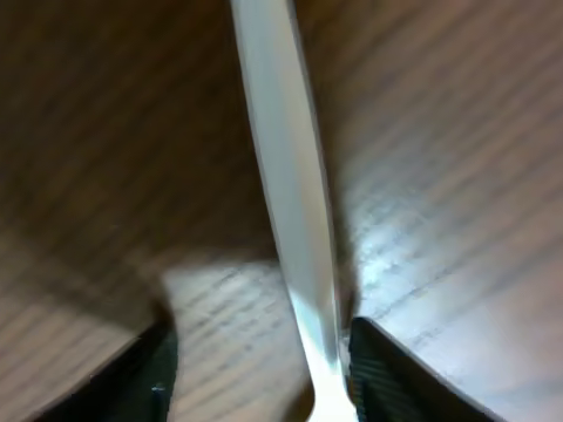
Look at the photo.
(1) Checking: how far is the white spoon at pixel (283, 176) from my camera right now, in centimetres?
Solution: 7.4 centimetres.
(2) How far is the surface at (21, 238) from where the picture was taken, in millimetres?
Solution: The depth is 75 millimetres.
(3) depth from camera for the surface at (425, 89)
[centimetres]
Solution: I'd say 7.0 centimetres.
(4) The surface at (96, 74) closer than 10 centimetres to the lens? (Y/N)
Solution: Y
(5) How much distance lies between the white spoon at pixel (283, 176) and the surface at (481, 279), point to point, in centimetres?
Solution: Around 5.7 centimetres.
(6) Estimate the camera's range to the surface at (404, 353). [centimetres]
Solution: The depth is 7.5 centimetres.
